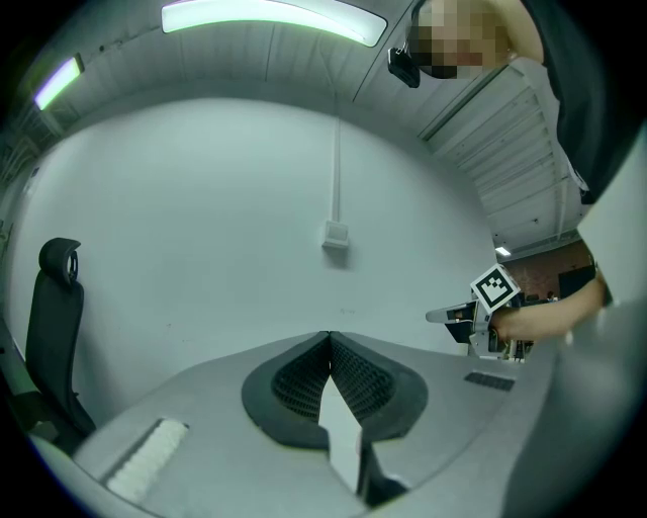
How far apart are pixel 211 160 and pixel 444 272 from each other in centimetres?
127.5

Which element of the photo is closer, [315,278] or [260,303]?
[260,303]

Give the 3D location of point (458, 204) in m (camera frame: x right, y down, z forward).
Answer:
(1.113, -0.442, 0.990)

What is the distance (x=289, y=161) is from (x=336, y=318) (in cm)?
66.3

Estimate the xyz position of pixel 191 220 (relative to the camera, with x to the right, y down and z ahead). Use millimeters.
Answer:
(-466, -133, 427)

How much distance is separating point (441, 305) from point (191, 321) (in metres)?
1.075

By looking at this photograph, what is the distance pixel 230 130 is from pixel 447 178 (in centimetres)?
162.6

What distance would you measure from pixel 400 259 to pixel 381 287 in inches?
6.81

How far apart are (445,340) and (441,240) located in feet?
1.880

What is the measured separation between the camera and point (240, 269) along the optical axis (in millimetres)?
448

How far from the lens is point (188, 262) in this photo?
0.400 m

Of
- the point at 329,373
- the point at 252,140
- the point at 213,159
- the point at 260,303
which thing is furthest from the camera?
the point at 252,140

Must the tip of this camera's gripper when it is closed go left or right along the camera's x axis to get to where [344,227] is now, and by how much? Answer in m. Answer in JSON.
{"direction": "right", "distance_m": 0.063}

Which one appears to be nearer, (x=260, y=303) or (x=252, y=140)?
(x=260, y=303)

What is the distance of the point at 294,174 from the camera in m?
0.582

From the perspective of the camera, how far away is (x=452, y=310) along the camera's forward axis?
22.7 cm

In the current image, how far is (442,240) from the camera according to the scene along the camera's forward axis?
785 mm

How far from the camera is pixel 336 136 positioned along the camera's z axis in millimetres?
715

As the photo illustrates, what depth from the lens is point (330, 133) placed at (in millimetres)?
711

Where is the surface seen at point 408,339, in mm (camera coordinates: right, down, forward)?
(368, 356, 569)

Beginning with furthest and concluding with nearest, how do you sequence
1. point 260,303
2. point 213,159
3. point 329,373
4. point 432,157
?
point 432,157
point 213,159
point 260,303
point 329,373

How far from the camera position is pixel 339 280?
537mm

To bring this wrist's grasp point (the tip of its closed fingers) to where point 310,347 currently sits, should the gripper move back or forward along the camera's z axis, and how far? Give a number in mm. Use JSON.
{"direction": "back", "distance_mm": 25}

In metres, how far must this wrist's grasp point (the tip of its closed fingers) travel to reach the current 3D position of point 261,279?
0.409

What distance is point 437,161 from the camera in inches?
42.09

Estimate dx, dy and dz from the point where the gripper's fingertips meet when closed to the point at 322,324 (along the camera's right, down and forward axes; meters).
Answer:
(-0.013, 0.169, 0.375)

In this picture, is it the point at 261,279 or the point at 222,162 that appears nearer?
the point at 261,279
